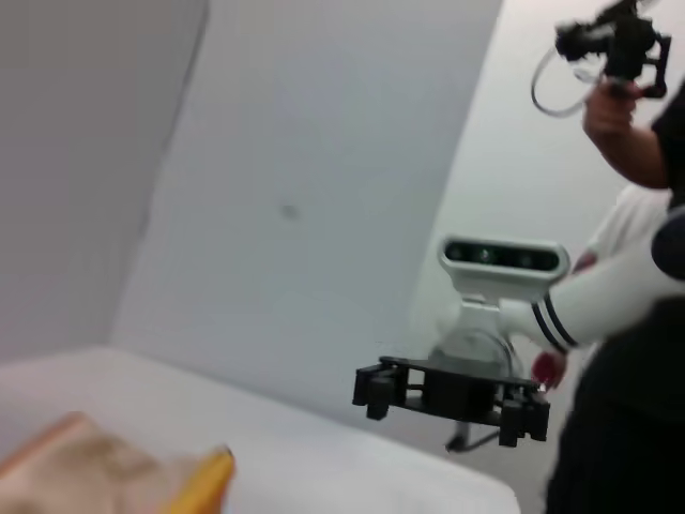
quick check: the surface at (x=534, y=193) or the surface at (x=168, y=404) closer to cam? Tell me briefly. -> The surface at (x=168, y=404), by the look of it.
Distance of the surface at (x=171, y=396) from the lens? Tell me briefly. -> Looks like 78.4 cm.
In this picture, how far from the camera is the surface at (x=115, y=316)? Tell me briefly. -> Roughly 94.6 cm from the viewpoint.
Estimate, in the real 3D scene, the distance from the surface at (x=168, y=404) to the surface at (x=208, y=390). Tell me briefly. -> They're about 10.7 cm apart.
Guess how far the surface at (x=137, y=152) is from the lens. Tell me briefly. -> Depth: 86.9 cm.
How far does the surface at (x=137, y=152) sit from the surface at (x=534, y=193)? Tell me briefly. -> Estimated: 106.6 cm.
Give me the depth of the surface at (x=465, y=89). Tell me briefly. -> It's 88.9 cm away.
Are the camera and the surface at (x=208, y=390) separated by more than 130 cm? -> no
